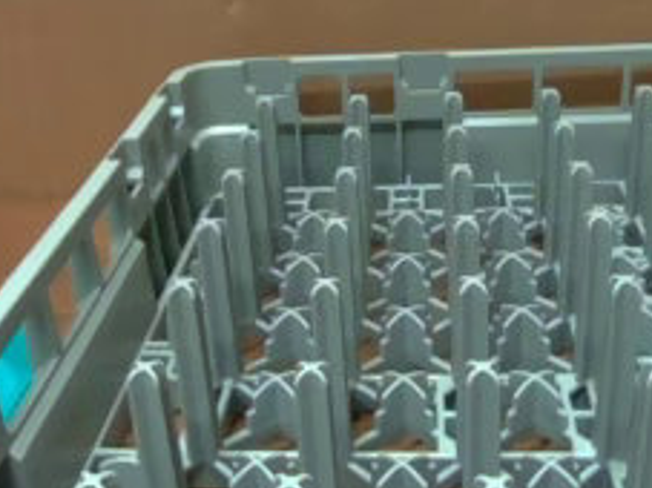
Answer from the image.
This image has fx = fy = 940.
- Please report the distance between the lens and the spot at pixel column 593, row 334.
A. 64.8 cm B. 42.3 cm
- B
- Please tell me whether the spot at pixel column 481, row 320 or the spot at pixel column 30, row 340 is farther from the camera.
A. the spot at pixel column 30, row 340 B. the spot at pixel column 481, row 320
- B
- Depth of the spot at pixel column 369, row 434 from the viewer?
A. 39.6 cm B. 56.4 cm
- A
- I'm trying to tell which is farther from the camera, the spot at pixel column 133, row 343 or the spot at pixel column 248, row 104.
A. the spot at pixel column 133, row 343 B. the spot at pixel column 248, row 104
- B
- Along the viewing direction, how far away is the spot at pixel column 245, row 64?
A. 289.0 cm B. 97.6 cm C. 168.0 cm D. 56.8 cm
- D
- How far are the spot at pixel column 133, row 343 and the spot at pixel column 245, row 64 from each other?
A. 21.2 cm B. 12.6 cm C. 35.5 cm
- A
